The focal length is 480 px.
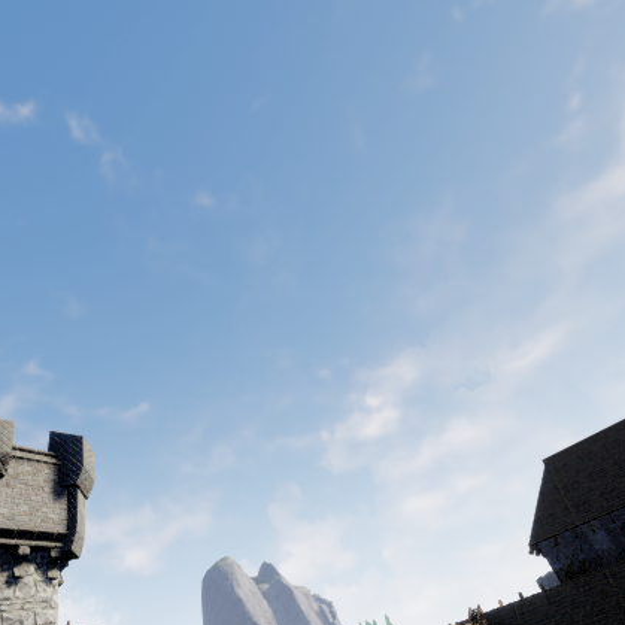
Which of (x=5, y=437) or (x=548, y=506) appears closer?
(x=5, y=437)

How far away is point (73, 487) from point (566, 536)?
32.2 meters

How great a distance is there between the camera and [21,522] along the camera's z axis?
12.8m

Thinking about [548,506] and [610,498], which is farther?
[548,506]

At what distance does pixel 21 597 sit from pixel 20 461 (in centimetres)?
405

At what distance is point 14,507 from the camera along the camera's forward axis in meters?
12.9

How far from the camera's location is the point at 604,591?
28.8 m

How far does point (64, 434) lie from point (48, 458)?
44.4 inches

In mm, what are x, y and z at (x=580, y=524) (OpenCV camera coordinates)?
(17287, 14257, 32290)

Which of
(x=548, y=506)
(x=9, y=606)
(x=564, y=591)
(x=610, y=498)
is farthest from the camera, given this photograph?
(x=548, y=506)

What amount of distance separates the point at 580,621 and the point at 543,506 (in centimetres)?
803

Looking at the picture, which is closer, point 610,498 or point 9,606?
point 9,606

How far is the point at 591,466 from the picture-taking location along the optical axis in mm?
35360

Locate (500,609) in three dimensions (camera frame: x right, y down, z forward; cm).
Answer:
(1236, 2023, 3183)

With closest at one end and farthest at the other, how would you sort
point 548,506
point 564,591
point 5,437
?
point 5,437, point 564,591, point 548,506

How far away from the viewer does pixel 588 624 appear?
27.9 meters

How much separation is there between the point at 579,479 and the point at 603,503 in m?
2.67

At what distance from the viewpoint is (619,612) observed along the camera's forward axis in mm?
27467

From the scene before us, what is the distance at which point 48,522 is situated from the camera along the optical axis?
44.0ft

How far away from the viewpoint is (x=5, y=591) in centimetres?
1162

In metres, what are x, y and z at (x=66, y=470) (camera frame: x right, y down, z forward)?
(-8.41, 5.46, 14.83)

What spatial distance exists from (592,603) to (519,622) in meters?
4.52

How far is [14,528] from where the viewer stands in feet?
40.9
